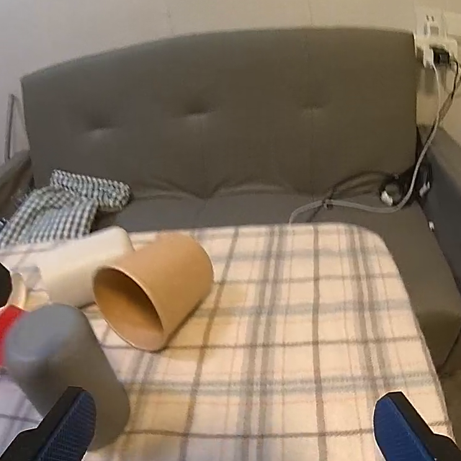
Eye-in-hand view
Prompt: Would the robot find the brown paper cup at column 151, row 288 too wide for its fingers, which open to 0.1 m? Answer yes or no.
Response: no

Prompt: Say right or left: which way should the grey cup at column 51, row 347 move to be centred horizontally in this photo?
Response: right

Prompt: Tell me which way the brown paper cup at column 151, row 288 should move sideways to be centred in the frame.
Response: right

